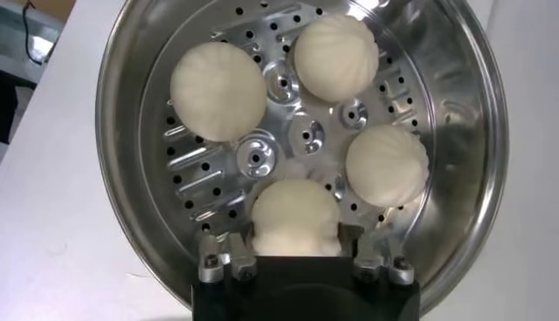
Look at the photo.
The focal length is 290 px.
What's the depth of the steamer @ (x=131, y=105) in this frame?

approximately 19.6 cm

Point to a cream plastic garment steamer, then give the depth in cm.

I don't see a cream plastic garment steamer.

